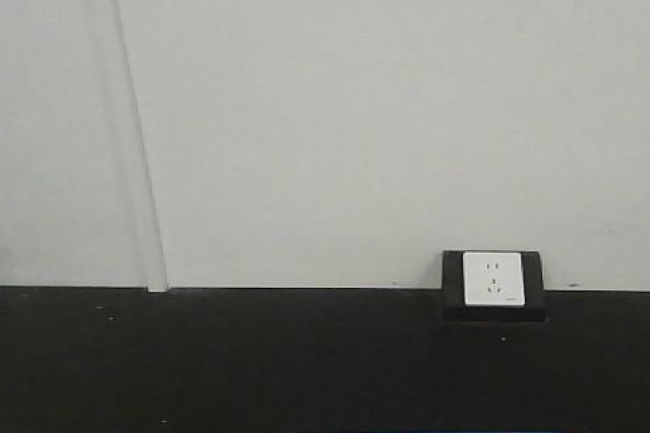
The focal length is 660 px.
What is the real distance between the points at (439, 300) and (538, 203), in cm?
20.6
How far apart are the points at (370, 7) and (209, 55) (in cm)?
22.7
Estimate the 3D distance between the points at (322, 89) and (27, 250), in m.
0.53
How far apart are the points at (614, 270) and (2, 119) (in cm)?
90.7
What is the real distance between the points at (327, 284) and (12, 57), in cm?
52.7
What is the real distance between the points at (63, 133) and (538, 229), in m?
0.69
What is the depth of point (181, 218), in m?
0.99
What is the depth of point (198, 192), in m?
0.97
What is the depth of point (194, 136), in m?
0.93
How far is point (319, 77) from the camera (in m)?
0.89
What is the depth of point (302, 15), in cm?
86.1
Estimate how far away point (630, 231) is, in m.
0.99
